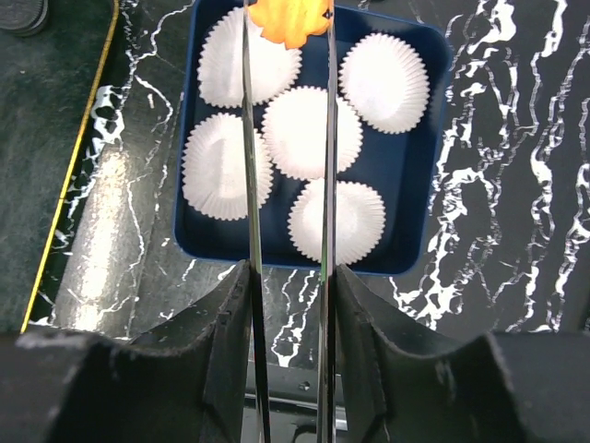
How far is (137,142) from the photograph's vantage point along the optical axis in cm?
28.9

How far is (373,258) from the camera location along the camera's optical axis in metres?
0.312

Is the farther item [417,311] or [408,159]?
[417,311]

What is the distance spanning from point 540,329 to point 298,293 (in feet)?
0.830

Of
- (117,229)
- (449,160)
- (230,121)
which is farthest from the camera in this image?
(449,160)

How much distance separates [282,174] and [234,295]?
20.5 centimetres

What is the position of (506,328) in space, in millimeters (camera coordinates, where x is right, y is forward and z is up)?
(207, 356, -102)

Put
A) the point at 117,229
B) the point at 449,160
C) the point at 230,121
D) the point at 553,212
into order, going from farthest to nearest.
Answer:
the point at 553,212 > the point at 449,160 > the point at 117,229 > the point at 230,121

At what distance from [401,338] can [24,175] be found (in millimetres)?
316

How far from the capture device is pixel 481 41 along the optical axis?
12.51 inches

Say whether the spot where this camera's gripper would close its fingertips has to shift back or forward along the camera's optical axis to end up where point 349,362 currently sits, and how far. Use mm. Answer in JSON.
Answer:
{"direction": "back", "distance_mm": 46}

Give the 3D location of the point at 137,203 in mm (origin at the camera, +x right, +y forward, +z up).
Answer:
(-132, 294, 18)

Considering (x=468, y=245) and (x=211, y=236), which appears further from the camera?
(x=468, y=245)

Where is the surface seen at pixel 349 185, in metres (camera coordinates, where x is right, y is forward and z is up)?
(0.041, 0.287, 0.032)

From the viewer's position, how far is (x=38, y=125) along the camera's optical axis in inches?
10.82

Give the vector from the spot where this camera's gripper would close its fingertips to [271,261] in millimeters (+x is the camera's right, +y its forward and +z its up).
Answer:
(-19, 125, -8)

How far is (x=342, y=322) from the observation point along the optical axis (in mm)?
117

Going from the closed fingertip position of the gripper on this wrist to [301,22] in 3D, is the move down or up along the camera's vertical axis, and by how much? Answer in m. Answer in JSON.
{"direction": "up", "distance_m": 0.132}

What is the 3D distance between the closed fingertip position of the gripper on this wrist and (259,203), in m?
0.139

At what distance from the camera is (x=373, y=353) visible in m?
0.073

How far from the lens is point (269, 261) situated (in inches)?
10.78

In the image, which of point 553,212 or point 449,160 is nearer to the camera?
point 449,160

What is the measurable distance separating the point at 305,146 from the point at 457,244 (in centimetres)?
17.4

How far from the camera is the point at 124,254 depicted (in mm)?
298

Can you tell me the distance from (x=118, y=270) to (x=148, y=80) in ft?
0.513

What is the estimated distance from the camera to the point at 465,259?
34.1 cm

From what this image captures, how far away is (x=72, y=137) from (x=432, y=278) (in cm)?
33.1
